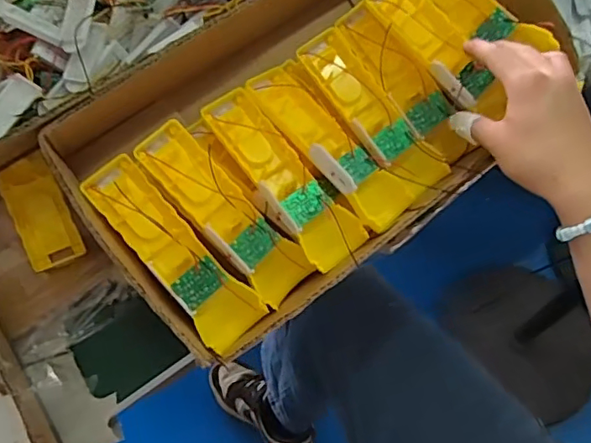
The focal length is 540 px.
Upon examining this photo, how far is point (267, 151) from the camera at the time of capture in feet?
1.44

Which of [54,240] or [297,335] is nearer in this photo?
[54,240]

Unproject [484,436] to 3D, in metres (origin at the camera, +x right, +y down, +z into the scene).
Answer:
(0.193, 0.220, 0.543)

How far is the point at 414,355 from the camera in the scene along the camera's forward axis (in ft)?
1.98

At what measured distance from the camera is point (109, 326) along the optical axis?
45.4 cm

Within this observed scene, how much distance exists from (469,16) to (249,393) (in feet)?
2.67

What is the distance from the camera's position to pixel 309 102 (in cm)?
45.6

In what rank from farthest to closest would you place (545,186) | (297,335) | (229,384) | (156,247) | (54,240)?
(229,384), (297,335), (54,240), (156,247), (545,186)

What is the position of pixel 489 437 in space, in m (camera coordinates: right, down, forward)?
(0.198, 0.220, 0.541)

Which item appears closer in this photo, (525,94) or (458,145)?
(525,94)

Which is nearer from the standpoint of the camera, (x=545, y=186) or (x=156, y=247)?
(x=545, y=186)

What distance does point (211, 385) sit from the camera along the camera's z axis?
1.12 metres

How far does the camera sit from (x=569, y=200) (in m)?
0.36

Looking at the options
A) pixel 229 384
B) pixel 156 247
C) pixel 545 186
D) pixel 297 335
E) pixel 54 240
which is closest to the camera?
pixel 545 186

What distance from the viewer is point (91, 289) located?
45.7cm

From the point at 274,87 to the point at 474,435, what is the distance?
40.0cm

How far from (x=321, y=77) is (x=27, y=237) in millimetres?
280

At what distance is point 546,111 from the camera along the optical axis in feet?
1.21

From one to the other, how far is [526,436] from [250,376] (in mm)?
653

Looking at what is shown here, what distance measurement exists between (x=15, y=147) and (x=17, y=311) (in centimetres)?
14.3

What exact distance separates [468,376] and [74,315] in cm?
41.3

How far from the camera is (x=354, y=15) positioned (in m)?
0.48

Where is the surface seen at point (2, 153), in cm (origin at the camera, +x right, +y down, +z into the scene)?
(-19.8, -4.6, 36.7)
